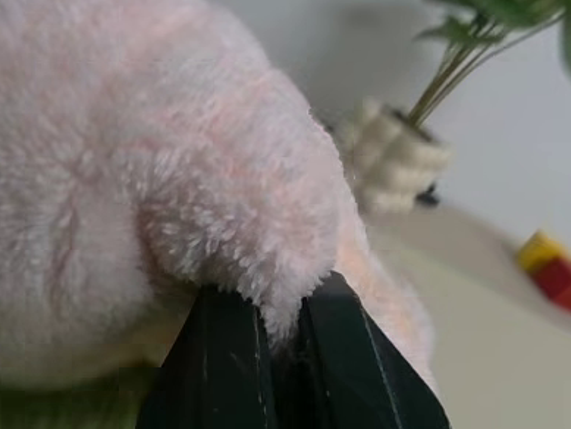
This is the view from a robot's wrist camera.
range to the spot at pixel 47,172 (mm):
75
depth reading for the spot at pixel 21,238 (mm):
74
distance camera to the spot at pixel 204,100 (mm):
80
